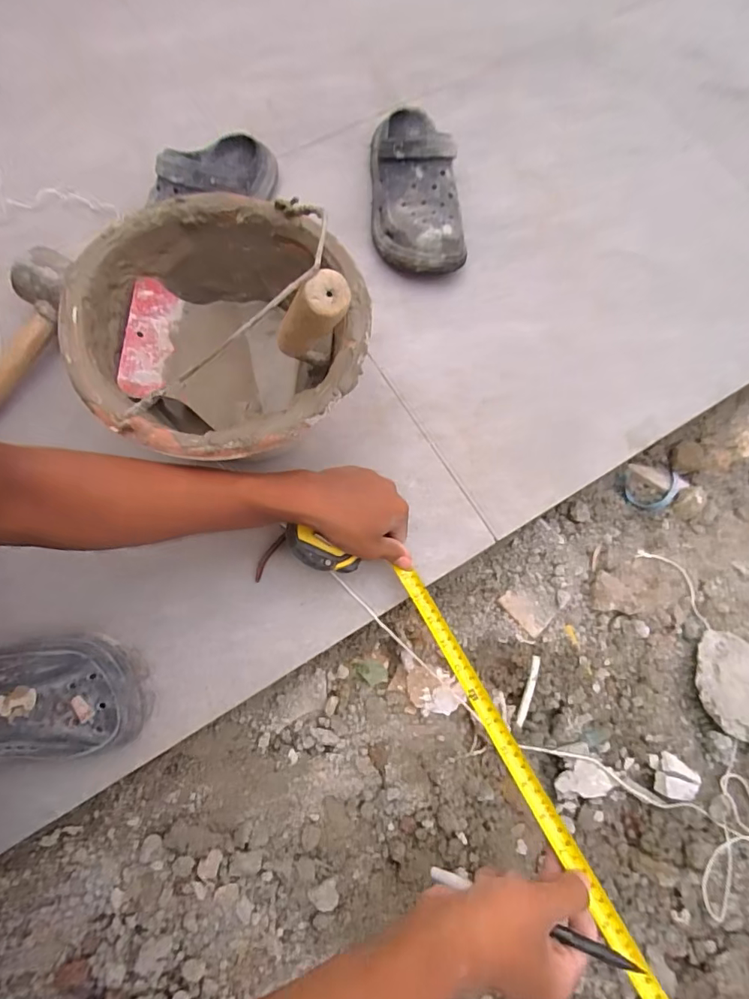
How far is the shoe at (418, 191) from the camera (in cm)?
59.9
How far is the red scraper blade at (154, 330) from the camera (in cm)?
44.7
